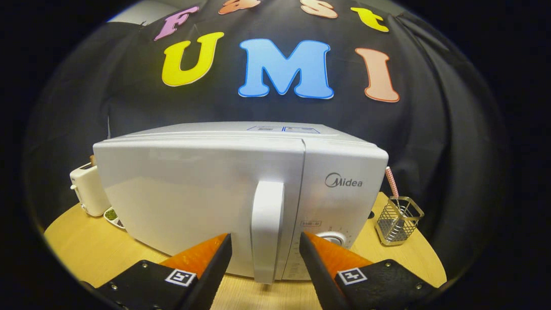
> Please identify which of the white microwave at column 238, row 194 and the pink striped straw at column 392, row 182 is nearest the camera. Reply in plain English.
Between the white microwave at column 238, row 194 and the pink striped straw at column 392, row 182, the one closer to the camera is the white microwave.
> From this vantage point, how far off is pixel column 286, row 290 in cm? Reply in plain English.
The picture puts pixel column 286, row 290 at a depth of 16.7 cm.
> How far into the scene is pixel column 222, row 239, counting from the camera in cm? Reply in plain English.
The estimated depth of pixel column 222, row 239 from the camera is 11.8 cm.
